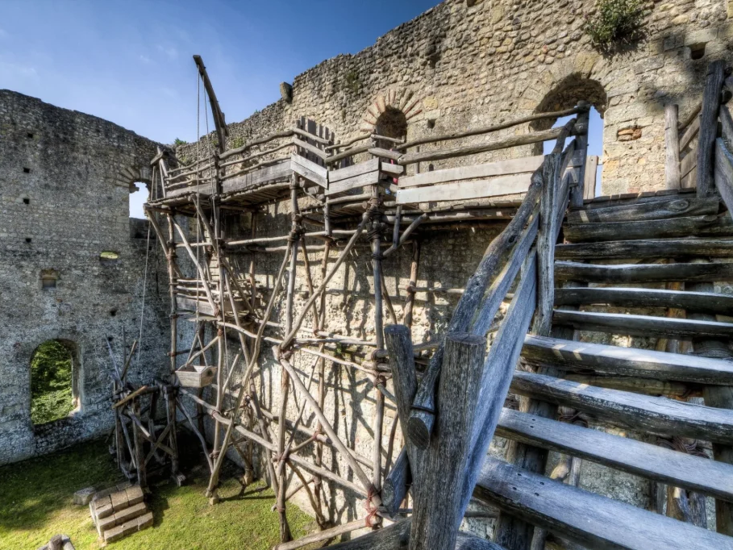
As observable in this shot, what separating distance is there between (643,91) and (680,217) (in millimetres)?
2514

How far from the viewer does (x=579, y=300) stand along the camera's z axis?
7.57 ft

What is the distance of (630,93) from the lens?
14.0 feet

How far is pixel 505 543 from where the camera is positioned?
1.24 metres

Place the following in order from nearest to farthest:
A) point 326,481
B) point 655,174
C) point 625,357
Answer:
point 625,357 → point 655,174 → point 326,481

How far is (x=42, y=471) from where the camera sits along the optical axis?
717 cm

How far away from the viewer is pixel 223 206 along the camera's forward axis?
7.47 meters

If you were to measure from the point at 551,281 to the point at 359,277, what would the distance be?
150 inches

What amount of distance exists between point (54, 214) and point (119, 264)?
176 centimetres

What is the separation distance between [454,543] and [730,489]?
3.20 feet

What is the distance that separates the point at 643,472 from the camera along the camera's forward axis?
4.06ft

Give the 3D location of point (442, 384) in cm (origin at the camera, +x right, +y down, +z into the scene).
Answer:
(22, 32, 96)

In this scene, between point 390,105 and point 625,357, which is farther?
point 390,105

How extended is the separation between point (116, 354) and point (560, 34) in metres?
11.8

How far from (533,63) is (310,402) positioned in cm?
589

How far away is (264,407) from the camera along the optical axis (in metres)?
7.24

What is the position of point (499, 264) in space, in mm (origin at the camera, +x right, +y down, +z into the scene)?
(664, -51, 1629)

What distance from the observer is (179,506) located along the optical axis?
243 inches

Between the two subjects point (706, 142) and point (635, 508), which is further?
point (706, 142)

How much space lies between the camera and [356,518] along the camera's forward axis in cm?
568

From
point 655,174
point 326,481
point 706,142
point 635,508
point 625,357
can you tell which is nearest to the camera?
point 635,508

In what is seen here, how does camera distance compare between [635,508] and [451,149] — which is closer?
[635,508]

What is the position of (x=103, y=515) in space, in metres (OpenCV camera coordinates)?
(-4.42, 4.04, 5.52)
